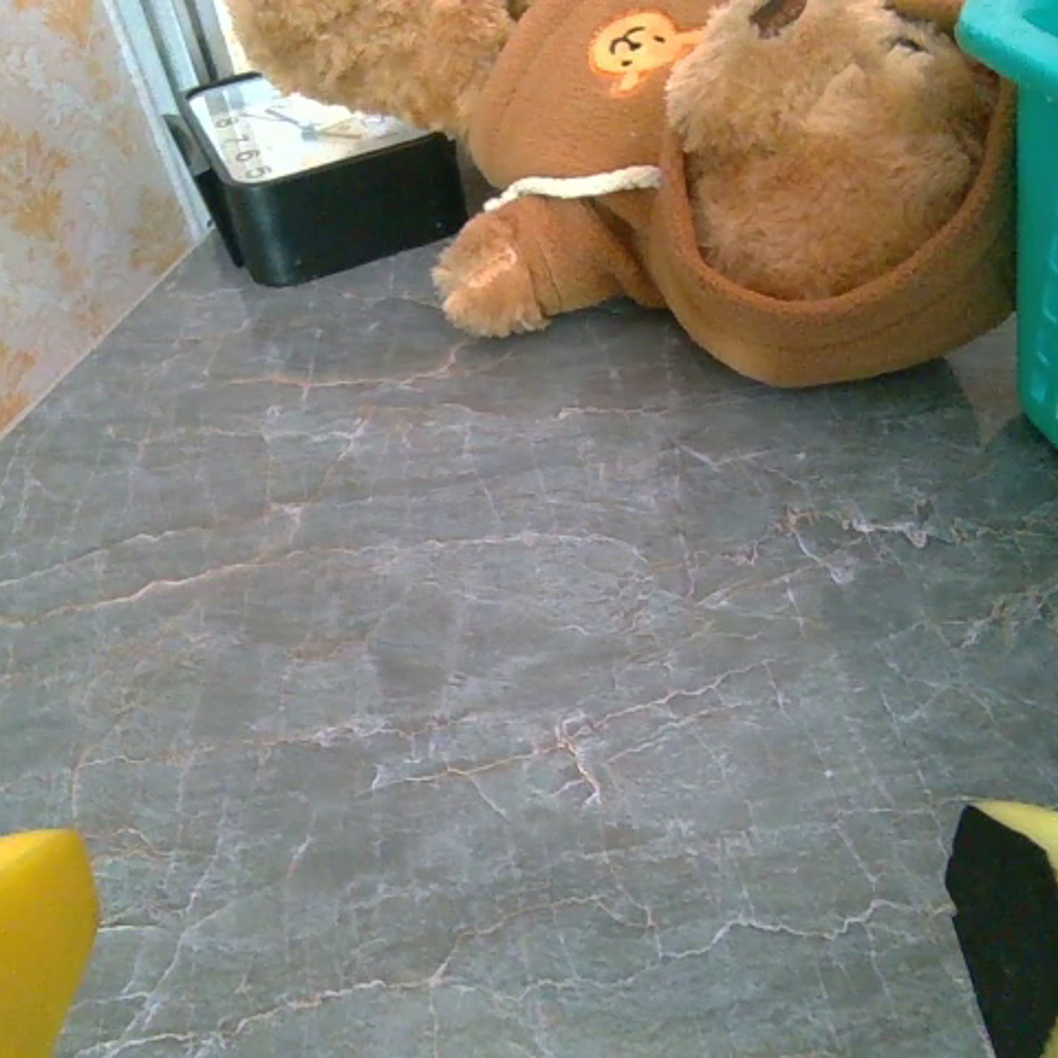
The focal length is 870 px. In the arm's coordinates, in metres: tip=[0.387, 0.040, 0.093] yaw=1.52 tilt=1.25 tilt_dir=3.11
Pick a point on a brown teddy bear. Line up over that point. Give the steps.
Brown teddy bear: pixel (761, 155)
Spot straight below the gripper: below the image
Offset right in the image ≈ 0.065 m
Offset up in the image ≈ 0.192 m
Image right, in the arm's axes = (cos(yaw), sin(yaw)) = (cos(1.52), sin(1.52)) = (0.051, 0.999)
Image up, in the arm's axes = (-sin(yaw), cos(yaw)) = (-0.999, 0.051)
Move = offset right × image right + offset up × image up = 0.065 × (0.051, 0.999) + 0.192 × (-0.999, 0.051) = (-0.188, 0.075) m
Goal = tip + move = (0.387, 0.040) + (-0.188, 0.075) = (0.199, 0.115) m
Length of the move = √((-0.188)² + 0.075²) = 0.202 m
Lined up already (within 0.02 m)? 0.202 ≥ 0.02, so no
